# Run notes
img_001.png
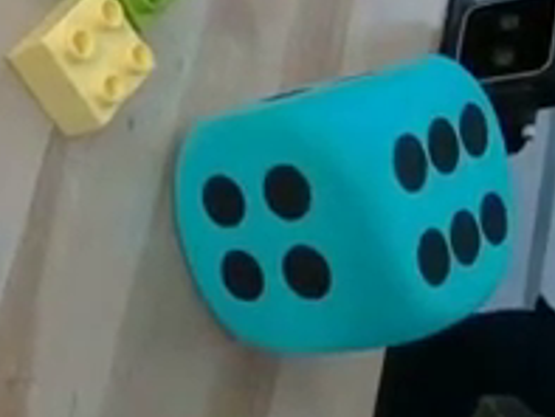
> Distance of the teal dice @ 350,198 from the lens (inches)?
10.5
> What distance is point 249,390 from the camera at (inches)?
13.2
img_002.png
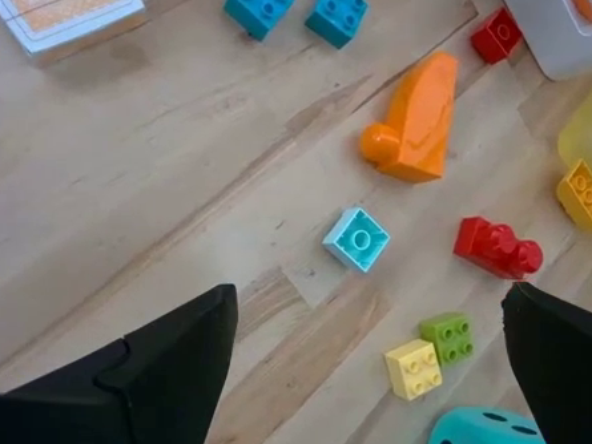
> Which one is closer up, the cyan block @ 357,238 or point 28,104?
point 28,104
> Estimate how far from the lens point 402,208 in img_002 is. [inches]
12.9
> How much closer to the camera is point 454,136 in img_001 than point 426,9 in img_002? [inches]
2.0
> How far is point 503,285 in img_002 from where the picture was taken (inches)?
14.1
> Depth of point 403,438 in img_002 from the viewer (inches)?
12.4
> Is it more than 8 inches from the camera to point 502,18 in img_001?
Yes.
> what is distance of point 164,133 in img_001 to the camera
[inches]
12.4
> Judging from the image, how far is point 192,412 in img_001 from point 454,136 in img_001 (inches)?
4.8
